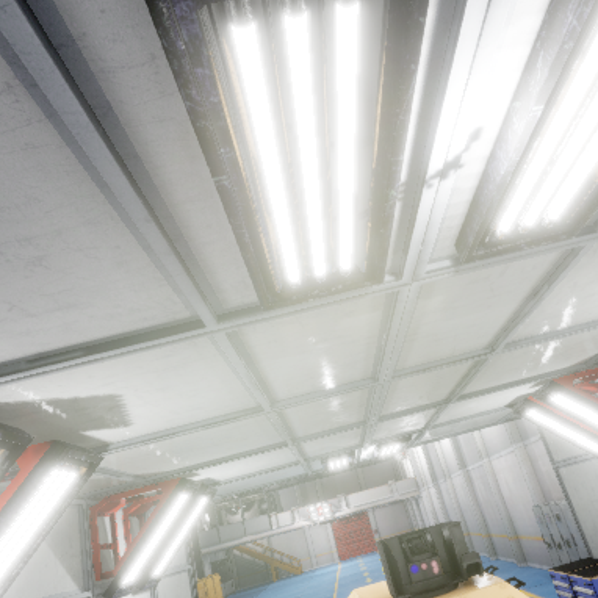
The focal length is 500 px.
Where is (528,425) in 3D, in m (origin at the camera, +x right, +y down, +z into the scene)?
(7.20, 3.96, 14.90)

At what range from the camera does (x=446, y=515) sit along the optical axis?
2919 cm

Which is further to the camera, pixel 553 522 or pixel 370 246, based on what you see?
pixel 553 522

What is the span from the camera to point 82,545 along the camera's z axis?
232 inches

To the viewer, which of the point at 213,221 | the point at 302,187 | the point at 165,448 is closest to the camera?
the point at 302,187

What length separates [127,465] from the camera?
5.30 m

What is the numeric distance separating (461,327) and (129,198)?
2792 millimetres

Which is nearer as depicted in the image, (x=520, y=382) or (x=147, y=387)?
(x=147, y=387)

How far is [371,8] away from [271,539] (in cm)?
5265

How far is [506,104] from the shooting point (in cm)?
168

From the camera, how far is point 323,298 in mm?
2594

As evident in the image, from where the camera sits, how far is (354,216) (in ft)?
6.60

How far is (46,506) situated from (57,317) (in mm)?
2368

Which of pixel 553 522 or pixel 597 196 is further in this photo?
pixel 553 522

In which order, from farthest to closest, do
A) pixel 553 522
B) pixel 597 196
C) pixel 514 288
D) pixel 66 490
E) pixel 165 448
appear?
pixel 553 522 → pixel 165 448 → pixel 66 490 → pixel 514 288 → pixel 597 196

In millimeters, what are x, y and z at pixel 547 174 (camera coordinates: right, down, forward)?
(1027, -506, 2039)

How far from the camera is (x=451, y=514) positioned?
92.5 feet

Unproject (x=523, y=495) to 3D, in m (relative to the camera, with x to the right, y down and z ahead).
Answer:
(7.89, 6.90, 16.48)

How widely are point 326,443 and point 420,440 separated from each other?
3.22 meters

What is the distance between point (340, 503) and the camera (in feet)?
124

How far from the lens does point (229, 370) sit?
3386 millimetres

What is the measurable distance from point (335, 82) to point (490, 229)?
4.23 feet

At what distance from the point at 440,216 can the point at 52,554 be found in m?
5.44
